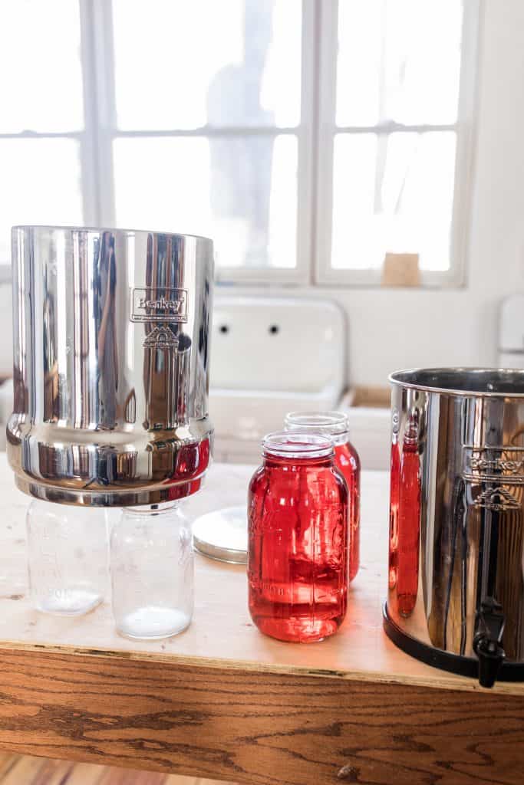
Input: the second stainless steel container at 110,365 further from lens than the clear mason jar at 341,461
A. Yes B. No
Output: B. No
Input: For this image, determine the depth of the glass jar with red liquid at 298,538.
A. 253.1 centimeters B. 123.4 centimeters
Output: B. 123.4 centimeters
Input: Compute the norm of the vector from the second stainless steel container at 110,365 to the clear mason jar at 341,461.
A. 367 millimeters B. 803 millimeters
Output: A. 367 millimeters
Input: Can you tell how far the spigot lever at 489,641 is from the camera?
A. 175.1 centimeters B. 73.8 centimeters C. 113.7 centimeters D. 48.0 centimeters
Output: C. 113.7 centimeters
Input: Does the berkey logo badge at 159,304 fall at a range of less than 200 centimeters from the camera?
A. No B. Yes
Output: B. Yes
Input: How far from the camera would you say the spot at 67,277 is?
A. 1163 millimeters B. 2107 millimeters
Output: A. 1163 millimeters
